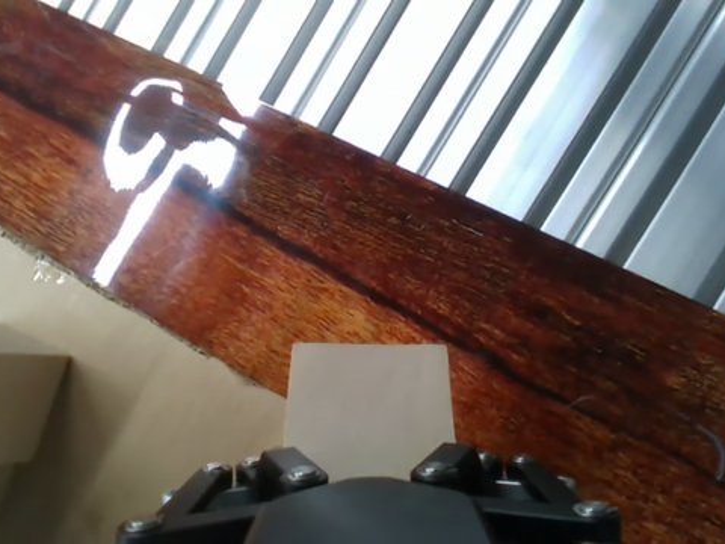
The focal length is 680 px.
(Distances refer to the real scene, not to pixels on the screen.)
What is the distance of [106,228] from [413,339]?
0.630 ft

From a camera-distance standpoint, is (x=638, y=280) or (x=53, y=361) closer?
(x=638, y=280)

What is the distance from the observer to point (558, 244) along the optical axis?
1.029 feet

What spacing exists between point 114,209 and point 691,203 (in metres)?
0.303

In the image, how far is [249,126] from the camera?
0.375m

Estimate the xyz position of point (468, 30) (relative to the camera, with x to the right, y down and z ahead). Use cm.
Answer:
(5.4, -12.2, 34.3)

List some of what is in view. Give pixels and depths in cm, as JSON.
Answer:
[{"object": "polished counter", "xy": [526, 287], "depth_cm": 31.6}]

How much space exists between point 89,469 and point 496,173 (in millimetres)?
263

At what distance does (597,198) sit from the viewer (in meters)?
0.312

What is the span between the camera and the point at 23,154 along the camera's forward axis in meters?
0.423

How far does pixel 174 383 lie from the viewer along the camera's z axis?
36.2cm

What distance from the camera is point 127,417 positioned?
1.206 ft

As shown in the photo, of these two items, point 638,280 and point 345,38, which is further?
point 345,38

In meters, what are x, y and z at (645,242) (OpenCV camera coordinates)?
(0.126, -0.013, 0.302)

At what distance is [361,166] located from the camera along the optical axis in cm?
35.0

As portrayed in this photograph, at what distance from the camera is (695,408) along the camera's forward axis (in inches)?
11.27

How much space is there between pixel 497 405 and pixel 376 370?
10.3 cm

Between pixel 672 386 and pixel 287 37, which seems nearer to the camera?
pixel 672 386
